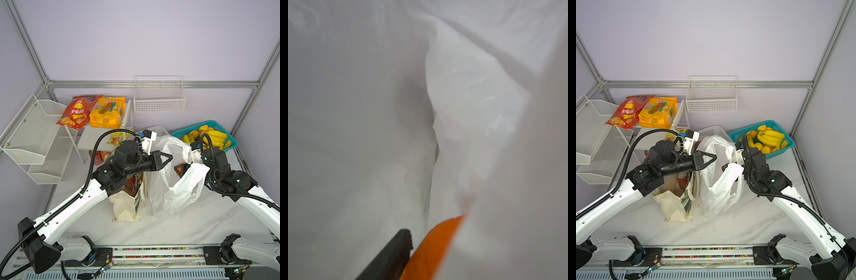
More than 8 cm between the camera and the orange located at (433, 255)? Yes or no? Answer: no
What distance separates point (406, 264) from the camera? No need to be exact. Answer: 9 cm
Quick check: how far is point (406, 264) from point (423, 273)? No need to be exact. Answer: 2 cm
Now find how far the orange located at (433, 255) is from point (379, 264). No need to be exact. Answer: 3 cm
What's the distance to point (370, 267) from the camera position? No need to be exact. Answer: 7 cm
From this vantage point, how far off is point (394, 243)? No need to be exact. Answer: 8 cm
Report the point-to-point distance between point (392, 276) and point (370, 267). No need to be exact. Answer: 1 cm
